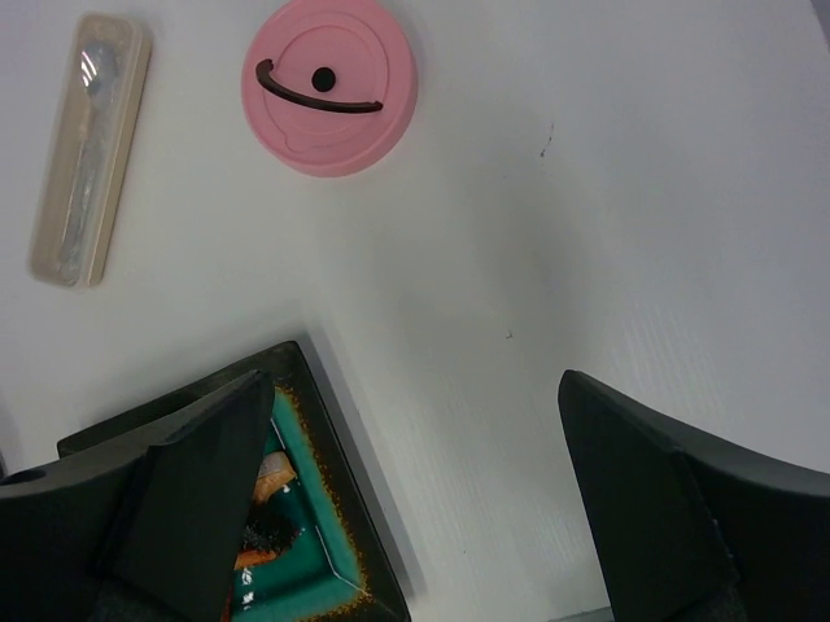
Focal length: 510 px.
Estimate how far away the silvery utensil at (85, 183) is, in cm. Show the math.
True size ≈ 17.2 cm
Edges: (76, 274), (101, 41)
Size in pixels = √((101 − 76)² + (274 − 41)²) = 234 px
Depth = focal length × true size / size in pixels = 510 × 17.2 / 234 = 37.5 cm
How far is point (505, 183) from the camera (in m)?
0.34
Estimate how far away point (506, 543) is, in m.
0.34
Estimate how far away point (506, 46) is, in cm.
33.5
